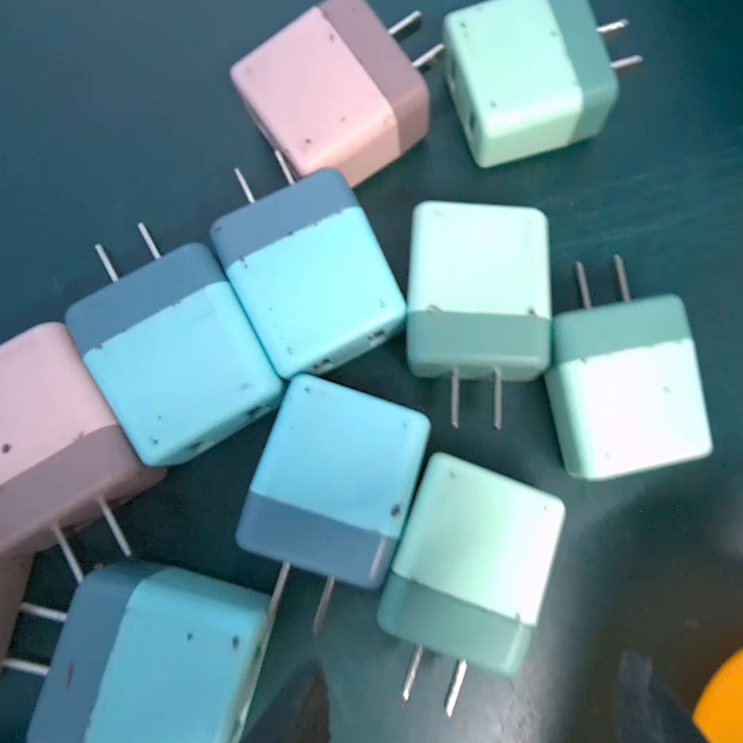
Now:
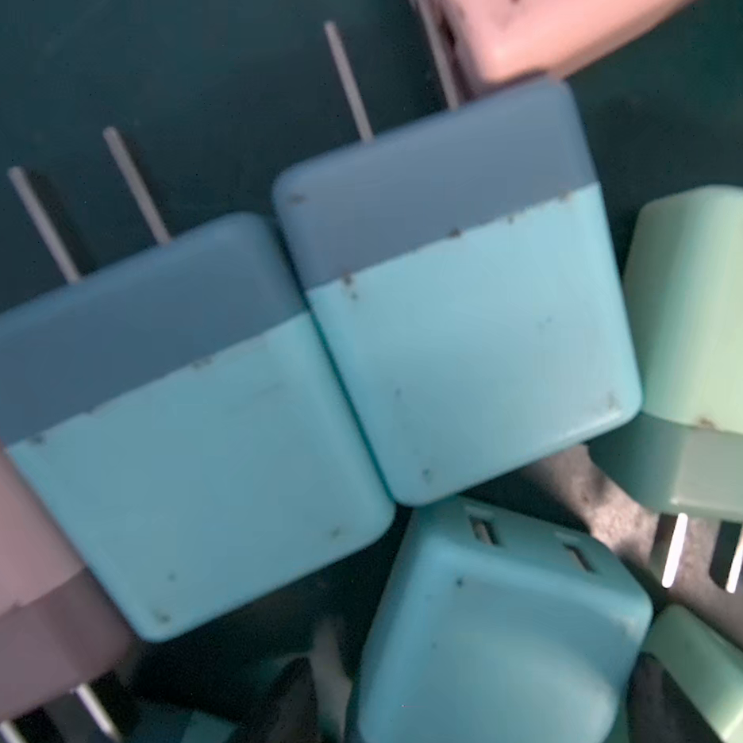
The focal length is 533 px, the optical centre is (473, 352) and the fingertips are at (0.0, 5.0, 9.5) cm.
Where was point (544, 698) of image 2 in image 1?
[360, 467]
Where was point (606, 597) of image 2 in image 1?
[399, 414]
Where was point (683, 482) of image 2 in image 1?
[429, 343]
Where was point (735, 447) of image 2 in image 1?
[456, 321]
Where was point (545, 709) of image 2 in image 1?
[361, 474]
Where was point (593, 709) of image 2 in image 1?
[391, 478]
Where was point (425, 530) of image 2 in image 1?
[293, 383]
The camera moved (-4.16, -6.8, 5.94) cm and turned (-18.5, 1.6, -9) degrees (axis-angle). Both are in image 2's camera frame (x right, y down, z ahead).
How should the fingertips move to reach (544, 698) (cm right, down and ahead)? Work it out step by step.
Same point in image 1: (360, 467)
Lens distortion: small
With the camera's turn undone = (360, 467) rotated by (18.5, -1.6, 9) degrees = (343, 274)
Shift in y = 274 − 698 = -424 px
Pixels from centre = 274 − 352 = -78 px
Depth = (focal length × move down − pixels from centre × move ahead) / shift = (533 × (-6.8) − (-78) × 5.94) / (-424) = (-3624.4 − (-463.32)) / (-424) = -3161.08 / (-424) = 7.5 cm
Right of the camera ≈ 1.0 cm
Down from the camera ≈ 4.5 cm
From the fingertips = (right, down, depth) − fingertips = (1.0, 4.5, 7.5) − (0.0, 5.0, 9.5) = (1.0, -0.5, -2.0) cm
Between the fingers? maybe
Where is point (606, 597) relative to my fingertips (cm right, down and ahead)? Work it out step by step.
Same point in image 1: (399, 414)
Lens distortion: small
With the camera's turn undone = (399, 414) rotated by (18.5, -1.6, 9) degrees = (387, 227)
Shift in y = 227 − 597 = -370 px
Pixels from centre = 227 − 352 = -125 px
Depth = (focal length × move down − pixels from centre × move ahead) / shift = (533 × (-6.8) − (-125) × 5.94) / (-370) = (-3624.4 − (-742.5)) / (-370) = -2881.9 / (-370) = 7.8 cm
Right of the camera ≈ 1.9 cm
Down from the camera ≈ 3.3 cm
From the fingertips = (right, down, depth) − fingertips = (1.9, 3.3, 7.8) − (0.0, 5.0, 9.5) = (1.9, -1.7, -1.7) cm
Between the fingers? no
